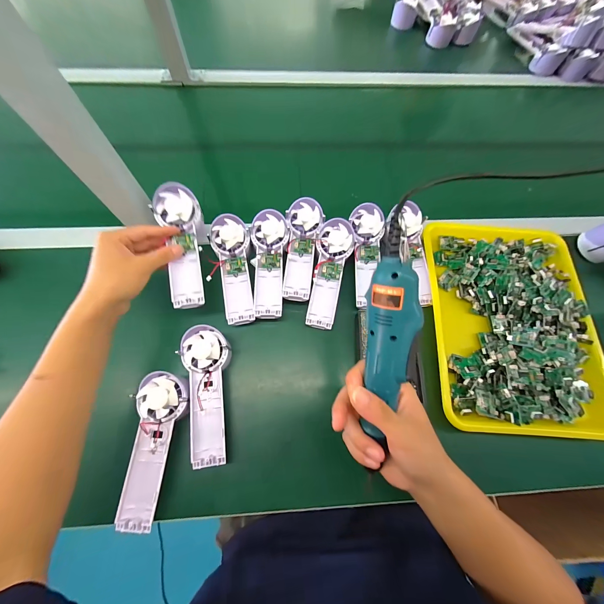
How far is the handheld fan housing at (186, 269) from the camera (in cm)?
38.4
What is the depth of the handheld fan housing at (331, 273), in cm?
42.9
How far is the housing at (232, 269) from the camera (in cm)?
42.0
